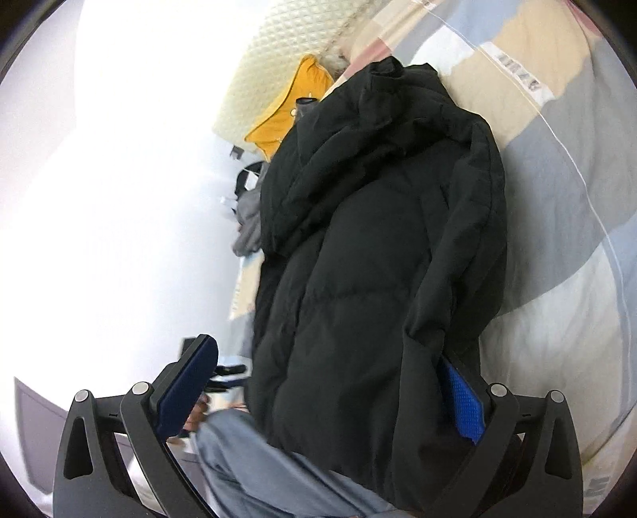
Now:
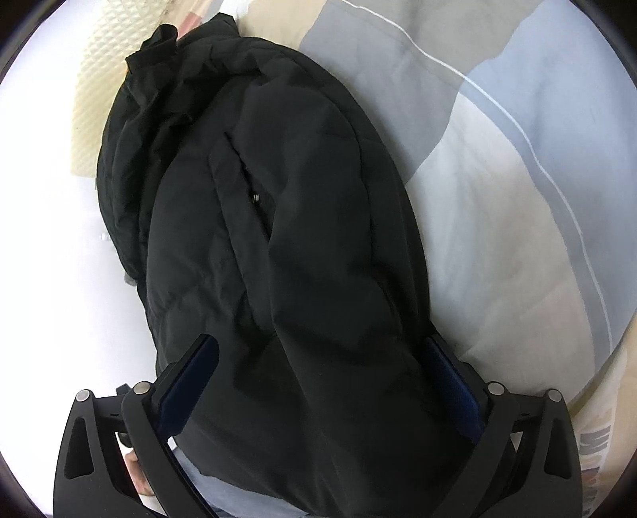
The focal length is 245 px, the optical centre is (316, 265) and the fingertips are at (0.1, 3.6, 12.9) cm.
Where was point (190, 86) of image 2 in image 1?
[414, 128]
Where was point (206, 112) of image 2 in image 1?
[418, 156]
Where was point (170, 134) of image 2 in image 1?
[382, 158]
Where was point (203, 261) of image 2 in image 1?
[404, 279]
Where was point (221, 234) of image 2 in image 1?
[426, 265]
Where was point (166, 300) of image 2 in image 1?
[343, 291]
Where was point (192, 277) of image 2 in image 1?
[388, 285]
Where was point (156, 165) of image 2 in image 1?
[358, 176]
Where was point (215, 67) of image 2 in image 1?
[440, 125]
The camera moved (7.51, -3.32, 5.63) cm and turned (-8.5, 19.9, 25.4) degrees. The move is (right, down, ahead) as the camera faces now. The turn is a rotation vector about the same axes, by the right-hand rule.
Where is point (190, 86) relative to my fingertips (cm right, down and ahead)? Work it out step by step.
Match in image 1: (414, 128)
Lens distortion: too large to triangulate
Depth ≈ 17.0 cm
Right of the camera ≈ -12.5 cm
Down from the camera ≈ -17.8 cm
From the fingertips = (right, down, depth) − fingertips = (-12.5, -17.8, 17.0) − (0.1, 3.6, 12.9) = (-12.6, -21.4, 4.1) cm
Between the fingers? no
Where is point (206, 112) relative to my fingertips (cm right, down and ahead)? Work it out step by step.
Match in image 1: (418, 156)
Lens distortion: too large to triangulate
Depth ≈ 19.2 cm
Right of the camera ≈ -11.0 cm
Down from the camera ≈ -15.3 cm
From the fingertips = (right, down, depth) − fingertips = (-11.0, -15.3, 19.2) − (0.1, 3.6, 12.9) = (-11.1, -18.9, 6.3) cm
Between the fingers? no
